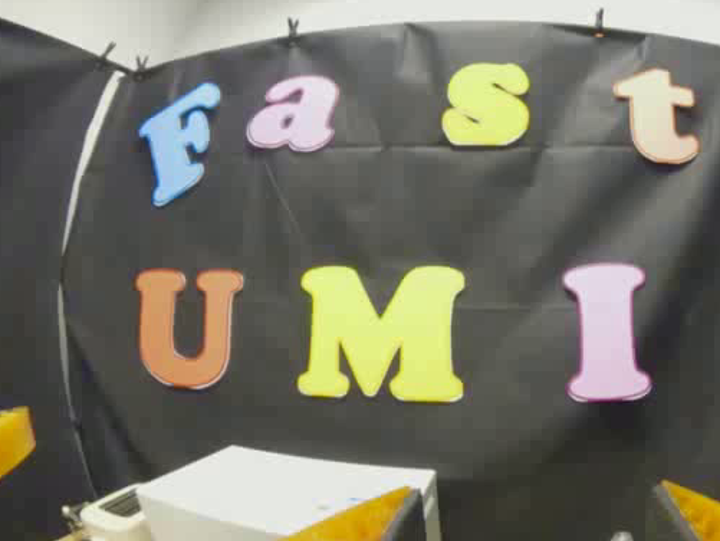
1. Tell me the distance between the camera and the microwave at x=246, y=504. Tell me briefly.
Approximately 590 mm.
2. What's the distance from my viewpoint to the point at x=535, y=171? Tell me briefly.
Roughly 932 mm.
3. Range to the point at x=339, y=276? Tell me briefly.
1026 mm or so.
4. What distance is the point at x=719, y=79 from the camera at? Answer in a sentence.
It's about 790 mm away.
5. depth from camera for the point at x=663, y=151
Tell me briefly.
827 mm or so.
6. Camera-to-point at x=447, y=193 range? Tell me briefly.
Maybe 988 mm.
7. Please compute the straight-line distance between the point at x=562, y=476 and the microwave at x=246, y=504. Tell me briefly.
Best guess: 642 mm.
